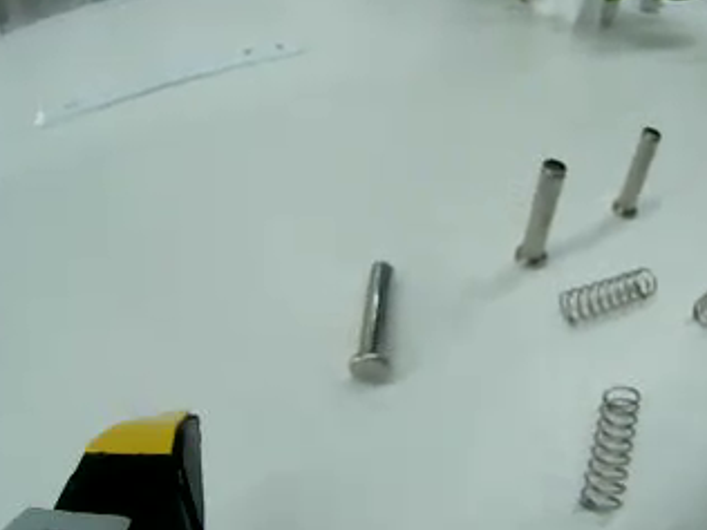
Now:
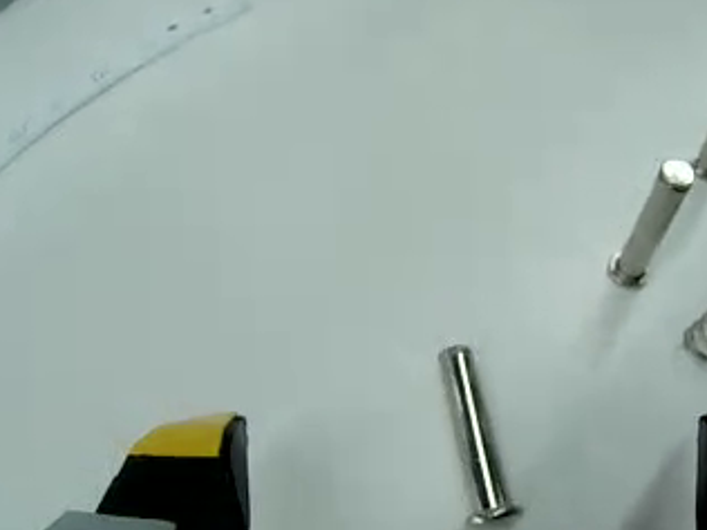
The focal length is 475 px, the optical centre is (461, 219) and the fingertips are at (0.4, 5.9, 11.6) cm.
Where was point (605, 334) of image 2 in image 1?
[499, 292]
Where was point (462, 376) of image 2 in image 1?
[377, 278]
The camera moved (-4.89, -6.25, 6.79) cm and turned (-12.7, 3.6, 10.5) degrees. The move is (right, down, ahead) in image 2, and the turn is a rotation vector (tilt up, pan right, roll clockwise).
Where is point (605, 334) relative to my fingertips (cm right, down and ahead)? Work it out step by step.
Match in image 1: (499, 292)
Lens distortion: small
Corrected for the turn = (499, 292) rotated by (12.7, -3.6, -10.5) degrees = (472, 181)
Disparity in y = 181 - 334 = -153 px
Pixels from centre = 181 - 219 = -38 px
Depth = (focal length * move down - pixels from centre * move ahead) / disparity = (475 * (-6.25) - (-38) * 6.79) / (-153) = (-2968.75 - (-258.02)) / (-153) = -2710.73 / (-153) = 17.7 cm
Right of the camera ≈ 5.6 cm
Down from the camera ≈ 4.5 cm
Offset = (right, down, depth) - fingertips = (5.6, 4.5, 17.7) - (0.4, 5.9, 11.6) = (5.2, -1.4, 6.1) cm
If I closed now, would that point be between the fingertips? no
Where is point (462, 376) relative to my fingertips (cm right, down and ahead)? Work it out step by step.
Match in image 1: (377, 278)
Lens distortion: small
Corrected for the turn = (377, 278) rotated by (12.7, -3.6, -10.5) degrees = (349, 190)
Disparity in y = 190 - 376 = -186 px
Pixels from centre = 190 - 219 = -29 px
Depth = (focal length * move down - pixels from centre * move ahead) / disparity = (475 * (-6.25) - (-29) * 6.79) / (-186) = (-2968.75 - (-196.91)) / (-186) = -2771.84 / (-186) = 14.9 cm
Right of the camera ≈ 0.0 cm
Down from the camera ≈ 5.1 cm
Offset = (right, down, depth) - fingertips = (0.0, 5.1, 14.9) - (0.4, 5.9, 11.6) = (-0.4, -0.8, 3.3) cm
If I closed now, would that point be between the fingertips? no
